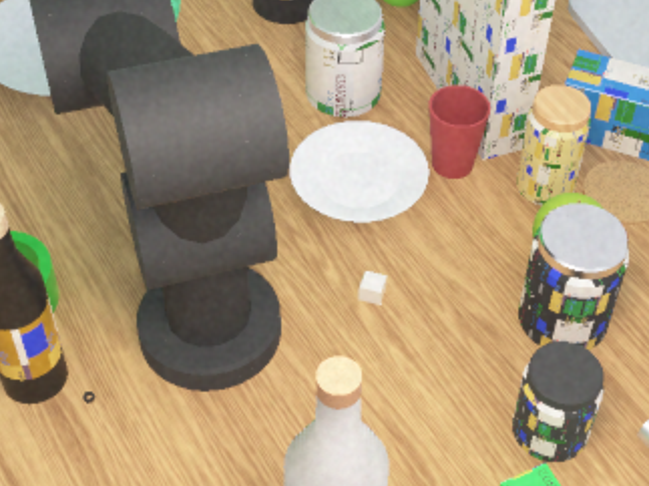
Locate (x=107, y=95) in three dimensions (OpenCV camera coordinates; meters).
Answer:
(-0.170, -0.116, 0.941)

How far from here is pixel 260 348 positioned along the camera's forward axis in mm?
1117

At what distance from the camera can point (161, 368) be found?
111.8cm

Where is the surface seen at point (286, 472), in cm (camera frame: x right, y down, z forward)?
(-2.7, 16.4, 86.1)

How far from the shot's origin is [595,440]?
1.094 m

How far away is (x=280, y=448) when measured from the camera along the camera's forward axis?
1.089m

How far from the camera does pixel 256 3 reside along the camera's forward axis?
1.472 metres

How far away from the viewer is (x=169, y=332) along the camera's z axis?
1.128 m

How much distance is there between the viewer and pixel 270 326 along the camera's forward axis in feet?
3.716

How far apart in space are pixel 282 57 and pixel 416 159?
0.241 m

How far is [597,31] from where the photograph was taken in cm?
146.5

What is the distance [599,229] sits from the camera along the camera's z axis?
1.085 m

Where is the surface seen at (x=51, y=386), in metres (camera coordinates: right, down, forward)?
(-0.250, 0.131, 1.111)
